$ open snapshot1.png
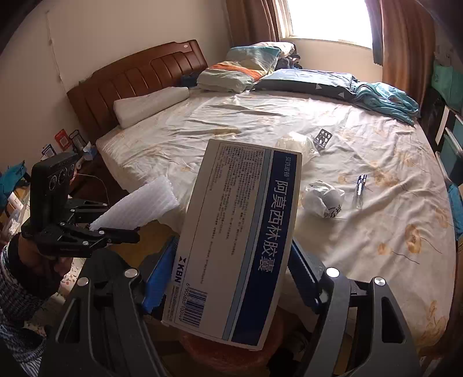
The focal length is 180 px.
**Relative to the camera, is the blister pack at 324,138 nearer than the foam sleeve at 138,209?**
No

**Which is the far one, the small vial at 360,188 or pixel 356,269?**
The small vial at 360,188, I'd say.

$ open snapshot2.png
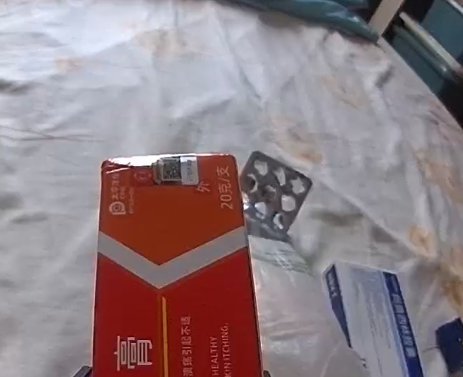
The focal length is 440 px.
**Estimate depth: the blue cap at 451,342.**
Its depth is about 0.323 m.

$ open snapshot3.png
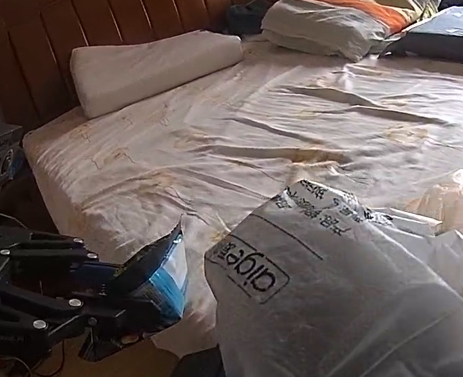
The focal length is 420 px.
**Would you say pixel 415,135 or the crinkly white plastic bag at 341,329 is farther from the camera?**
Pixel 415,135 is further.

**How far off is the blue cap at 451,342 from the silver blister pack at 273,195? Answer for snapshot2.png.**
Around 0.197 m, point to point.

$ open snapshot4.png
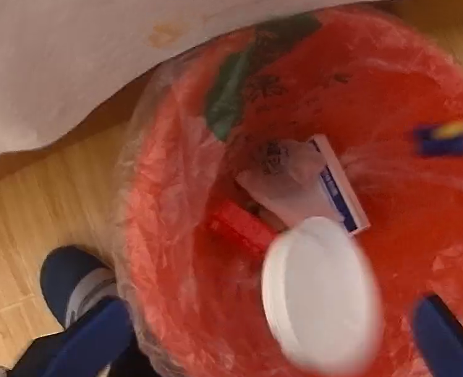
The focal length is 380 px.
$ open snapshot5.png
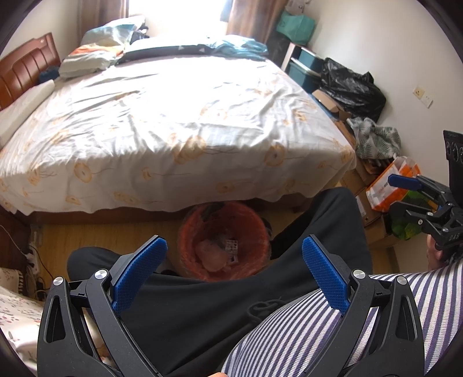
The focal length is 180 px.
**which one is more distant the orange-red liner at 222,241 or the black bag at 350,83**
The black bag is the farther one.

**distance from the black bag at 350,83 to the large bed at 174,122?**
Somewhere around 1.506 m.

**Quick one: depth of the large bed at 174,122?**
Approximately 0.481 m.

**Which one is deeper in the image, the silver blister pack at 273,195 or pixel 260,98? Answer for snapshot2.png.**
Pixel 260,98, I'd say.

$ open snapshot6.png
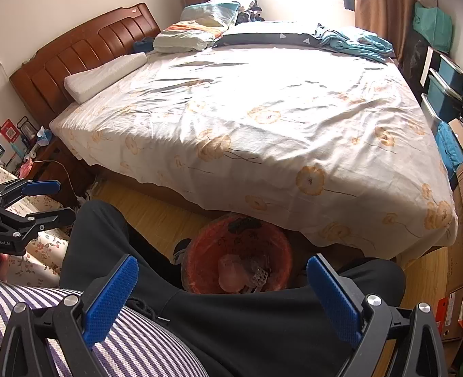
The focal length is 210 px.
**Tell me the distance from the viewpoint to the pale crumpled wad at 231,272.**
Around 0.728 m.

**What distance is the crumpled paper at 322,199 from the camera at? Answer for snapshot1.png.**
0.296 m from the camera.

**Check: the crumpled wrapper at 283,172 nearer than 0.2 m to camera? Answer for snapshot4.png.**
No

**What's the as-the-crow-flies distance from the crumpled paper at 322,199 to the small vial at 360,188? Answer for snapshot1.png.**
Close to 0.133 m.

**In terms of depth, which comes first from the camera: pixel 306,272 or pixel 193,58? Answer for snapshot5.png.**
Pixel 306,272 is nearer.

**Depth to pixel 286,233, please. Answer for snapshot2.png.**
Approximately 0.355 m.

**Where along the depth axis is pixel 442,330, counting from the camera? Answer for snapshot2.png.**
Depth: 0.332 m.

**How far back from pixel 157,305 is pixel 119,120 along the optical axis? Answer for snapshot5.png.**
Around 0.248 m, I think.

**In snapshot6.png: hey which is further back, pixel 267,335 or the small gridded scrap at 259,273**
The small gridded scrap at 259,273 sits farther back.

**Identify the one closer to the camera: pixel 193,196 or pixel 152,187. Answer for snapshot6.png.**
The closer one is pixel 193,196.

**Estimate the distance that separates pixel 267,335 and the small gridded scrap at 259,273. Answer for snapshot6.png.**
Just about 0.537 m.

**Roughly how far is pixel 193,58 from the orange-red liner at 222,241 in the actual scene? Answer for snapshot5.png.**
Somewhere around 1.054 m.

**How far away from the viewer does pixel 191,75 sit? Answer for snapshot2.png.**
Close to 0.487 m.

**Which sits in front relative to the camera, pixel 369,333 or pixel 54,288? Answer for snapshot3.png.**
Pixel 369,333 is closer to the camera.

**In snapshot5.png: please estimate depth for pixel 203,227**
Roughly 0.674 m from the viewpoint.

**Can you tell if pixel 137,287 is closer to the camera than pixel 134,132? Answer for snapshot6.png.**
Yes

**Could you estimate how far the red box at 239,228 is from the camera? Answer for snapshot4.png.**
It's roughly 0.397 m from the lens.

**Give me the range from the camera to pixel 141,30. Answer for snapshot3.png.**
About 1.621 m from the camera.

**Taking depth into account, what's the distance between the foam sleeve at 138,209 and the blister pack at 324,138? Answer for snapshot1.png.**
roughly 0.537 m

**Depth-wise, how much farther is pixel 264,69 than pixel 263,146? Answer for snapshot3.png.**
About 0.504 m further away.

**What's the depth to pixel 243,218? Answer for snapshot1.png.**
Close to 0.102 m.

